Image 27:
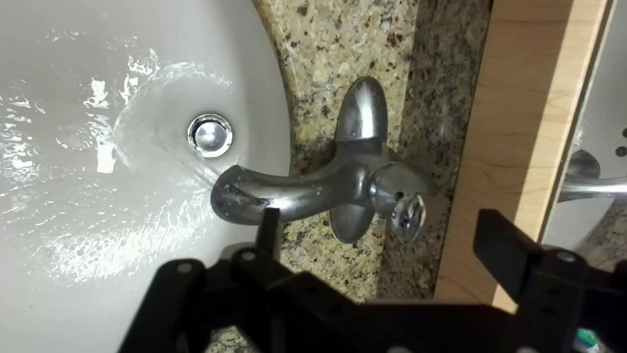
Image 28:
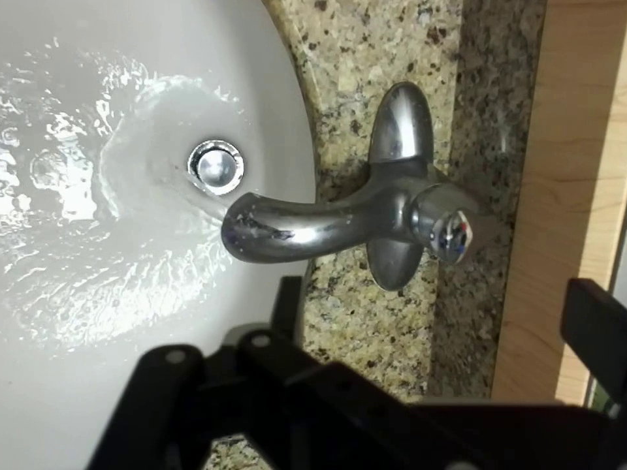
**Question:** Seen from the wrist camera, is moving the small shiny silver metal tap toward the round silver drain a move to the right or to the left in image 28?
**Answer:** left

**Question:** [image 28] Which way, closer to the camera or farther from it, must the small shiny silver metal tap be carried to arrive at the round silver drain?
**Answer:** farther

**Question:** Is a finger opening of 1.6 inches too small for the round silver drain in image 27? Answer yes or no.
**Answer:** Yes.

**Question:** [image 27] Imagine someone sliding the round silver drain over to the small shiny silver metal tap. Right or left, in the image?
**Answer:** right

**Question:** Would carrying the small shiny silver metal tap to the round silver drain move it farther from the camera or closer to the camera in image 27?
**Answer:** farther

